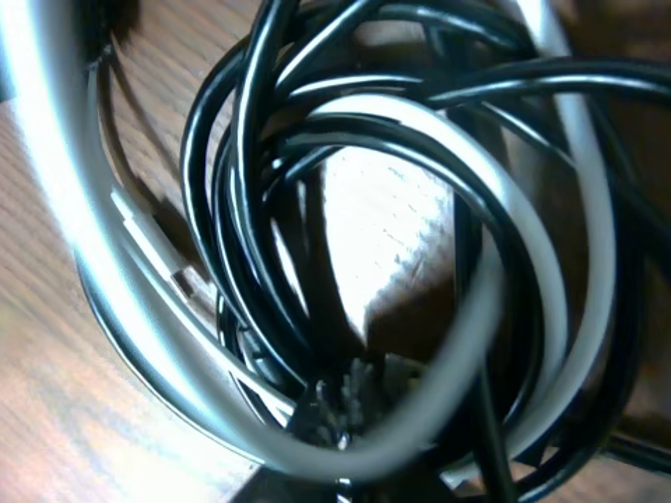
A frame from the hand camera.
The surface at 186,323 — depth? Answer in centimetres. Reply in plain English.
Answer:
The picture puts the surface at 186,323 at a depth of 11.5 centimeters.
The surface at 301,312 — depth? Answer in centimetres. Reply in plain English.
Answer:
The picture puts the surface at 301,312 at a depth of 10.1 centimeters.
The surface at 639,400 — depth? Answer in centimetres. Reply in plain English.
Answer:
The picture puts the surface at 639,400 at a depth of 8.2 centimeters.
